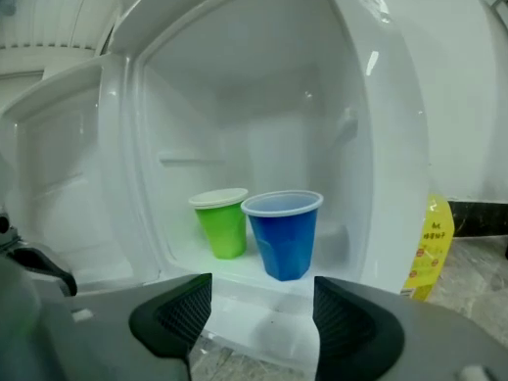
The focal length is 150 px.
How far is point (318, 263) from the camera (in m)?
0.15
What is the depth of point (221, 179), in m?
0.29
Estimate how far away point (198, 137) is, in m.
0.23
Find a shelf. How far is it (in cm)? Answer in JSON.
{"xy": [234, 268], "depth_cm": 16.1}
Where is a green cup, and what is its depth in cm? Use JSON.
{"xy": [223, 222], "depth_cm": 16.0}
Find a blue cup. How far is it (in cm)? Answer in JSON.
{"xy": [285, 235], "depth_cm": 11.7}
